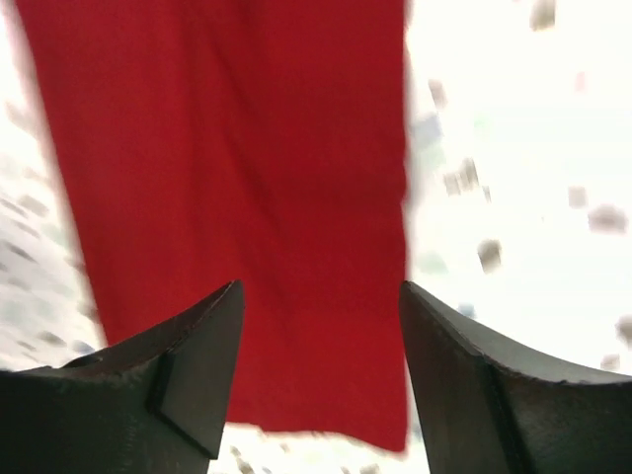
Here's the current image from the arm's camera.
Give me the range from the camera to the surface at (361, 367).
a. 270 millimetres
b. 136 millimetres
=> a. 270 millimetres
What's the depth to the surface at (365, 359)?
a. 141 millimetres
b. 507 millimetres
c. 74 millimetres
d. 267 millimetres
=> d. 267 millimetres
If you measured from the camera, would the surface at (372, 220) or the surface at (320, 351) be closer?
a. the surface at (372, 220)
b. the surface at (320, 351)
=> a. the surface at (372, 220)
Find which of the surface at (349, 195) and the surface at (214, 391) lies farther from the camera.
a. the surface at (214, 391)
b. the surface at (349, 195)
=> b. the surface at (349, 195)
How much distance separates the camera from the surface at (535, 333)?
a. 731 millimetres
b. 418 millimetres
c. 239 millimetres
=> c. 239 millimetres
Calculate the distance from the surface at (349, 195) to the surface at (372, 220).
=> 20 millimetres
